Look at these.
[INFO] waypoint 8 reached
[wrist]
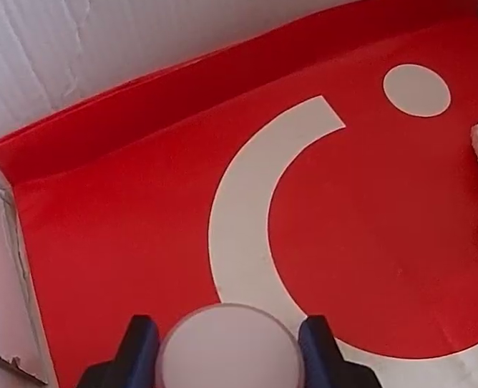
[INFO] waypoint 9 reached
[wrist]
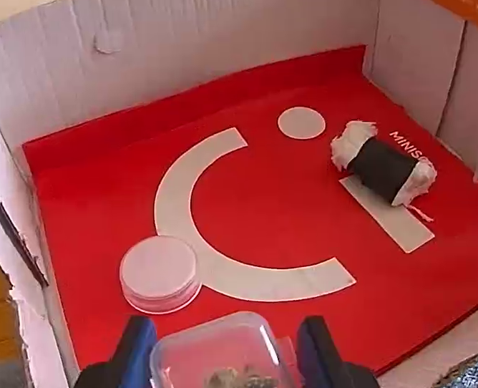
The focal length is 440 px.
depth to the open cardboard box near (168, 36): 9.9 in
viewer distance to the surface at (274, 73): 11.8 in
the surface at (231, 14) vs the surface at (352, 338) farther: The surface at (231, 14)
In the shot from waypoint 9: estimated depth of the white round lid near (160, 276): 7.9 in
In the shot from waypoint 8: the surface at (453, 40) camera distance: 7.8 in
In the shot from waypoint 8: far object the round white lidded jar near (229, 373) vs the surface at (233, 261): The surface at (233, 261)
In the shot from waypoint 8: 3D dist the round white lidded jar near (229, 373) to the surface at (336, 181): 3.3 in
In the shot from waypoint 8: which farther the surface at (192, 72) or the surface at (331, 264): The surface at (192, 72)
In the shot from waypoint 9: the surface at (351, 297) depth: 7.9 in
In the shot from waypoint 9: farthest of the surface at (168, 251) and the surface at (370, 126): The surface at (370, 126)
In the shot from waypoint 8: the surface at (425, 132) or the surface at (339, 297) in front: The surface at (339, 297)
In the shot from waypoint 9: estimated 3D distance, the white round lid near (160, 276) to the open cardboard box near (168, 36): 5.6 in
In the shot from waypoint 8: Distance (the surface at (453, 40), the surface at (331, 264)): 5.7 in
